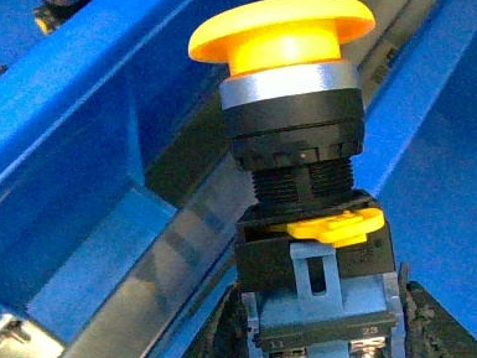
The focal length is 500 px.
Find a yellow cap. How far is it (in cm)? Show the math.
Location: (296, 29)
Edges: (188, 47), (373, 18)
Span in the image = sqrt((373 - 188)^2 + (47 - 18)^2) = 187 px
True span: about 3.4 cm
Distance from the camera = focal length * true span / span in the image = 500 * 3.4 / 187 = 9.1 cm
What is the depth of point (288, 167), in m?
0.091
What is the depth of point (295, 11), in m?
0.083
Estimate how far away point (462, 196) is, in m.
0.387
